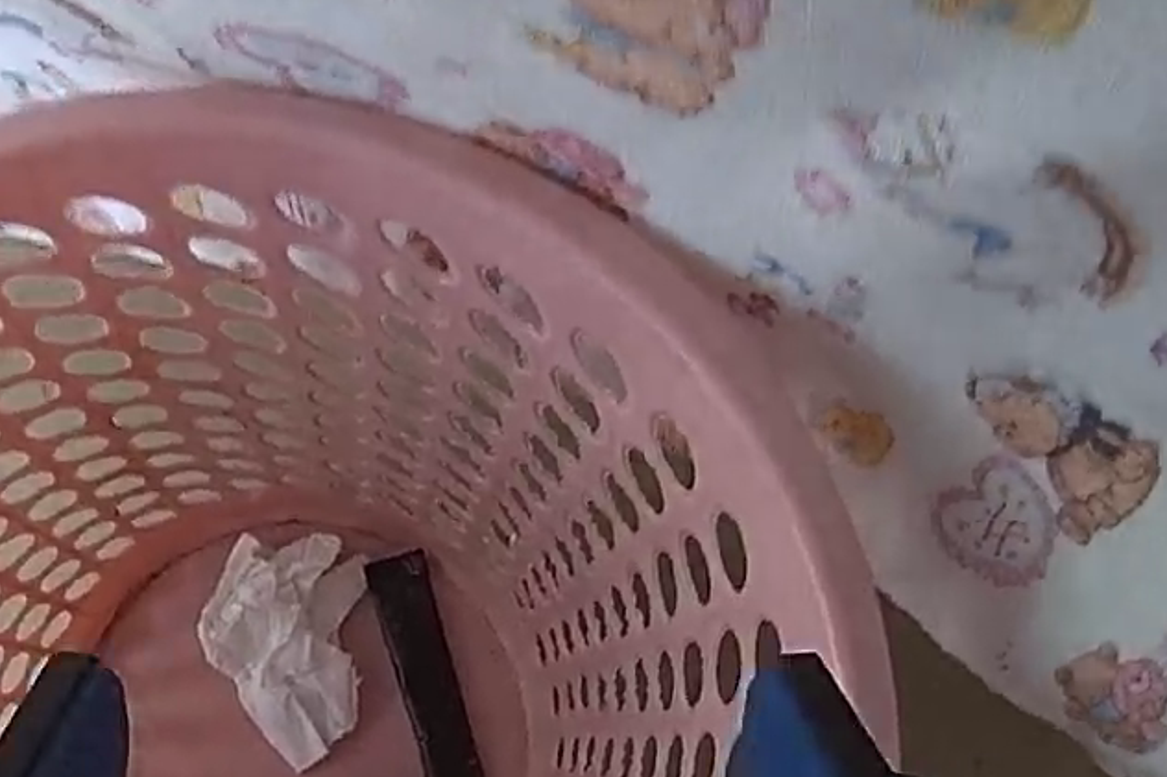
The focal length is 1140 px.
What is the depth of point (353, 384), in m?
0.295
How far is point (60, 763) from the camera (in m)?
0.093
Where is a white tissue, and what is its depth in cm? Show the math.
Location: (279, 602)
Opposite edges: (272, 744), (284, 547)
Apparent size = sqrt((284 - 272)^2 + (744 - 547)^2) = 197 px
Actual size ≈ 6.9 cm
Depth = focal length * actual size / apparent size = 1140 * 6.9 / 197 = 39.9 cm
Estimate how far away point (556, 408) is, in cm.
24.4
